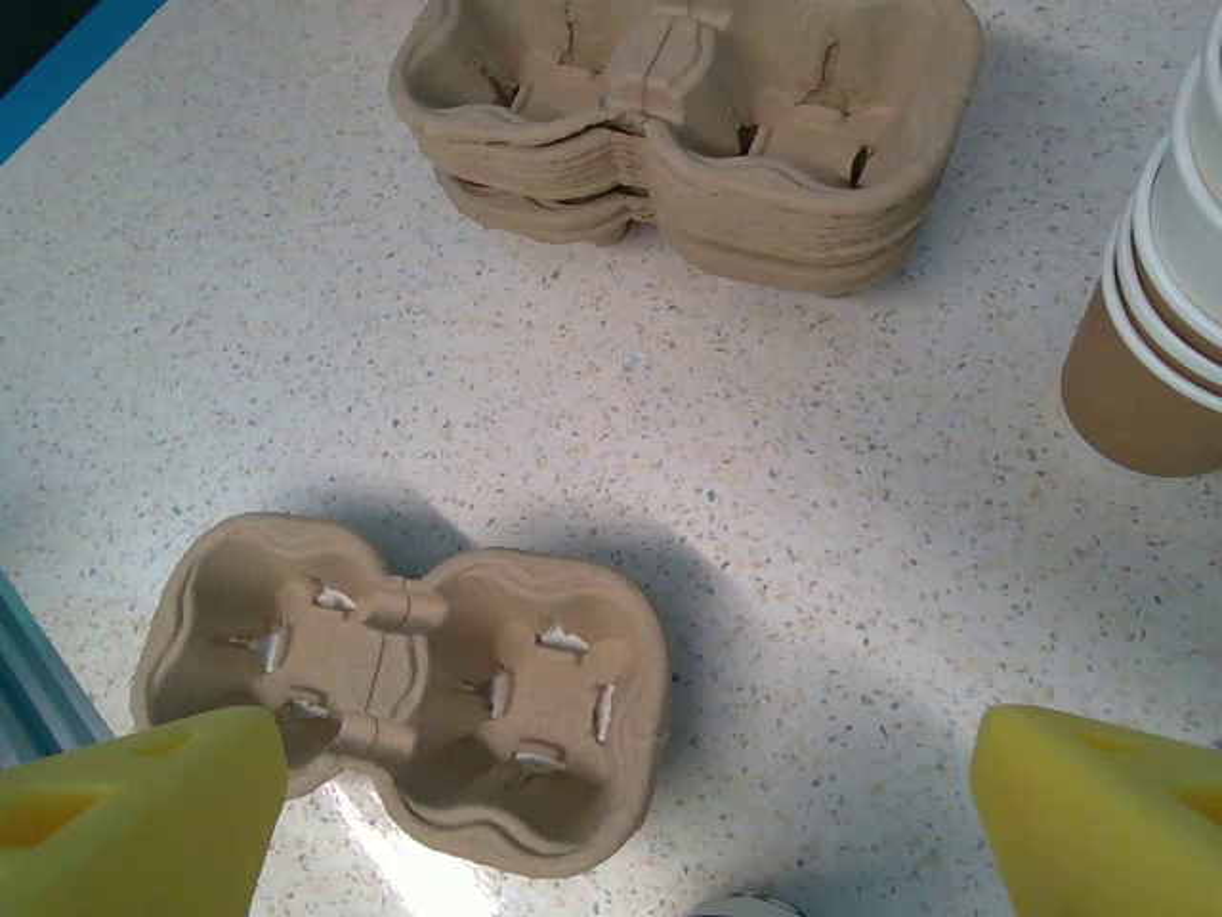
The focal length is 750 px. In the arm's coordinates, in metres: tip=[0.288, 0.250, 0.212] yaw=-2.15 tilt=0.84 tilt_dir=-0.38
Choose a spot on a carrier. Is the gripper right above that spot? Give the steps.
Carrier: at (411, 677)
Where the gripper would land: (739, 747)
Error right in the image ≈ -0.114 m
Error up in the image ≈ 0.024 m
Image right, in the arm's axes = (cos(yaw), sin(yaw)) = (cos(-2.15), sin(-2.15)) = (-0.547, -0.837)
Image up, in the arm's axes = (-sin(yaw), cos(yaw)) = (0.837, -0.547)
Move = error right * image right + error up * image up = -0.114 * (-0.547, -0.837) + 0.024 * (0.837, -0.547) = (0.082, 0.082) m
Target = tip + move = (0.288, 0.250) + (0.082, 0.082) = (0.370, 0.332) m
Distance to move = sqrt(0.082^2 + 0.082^2) = 0.116 m
Lined up (within 0.02 m)? 0.116 >= 0.02, so no
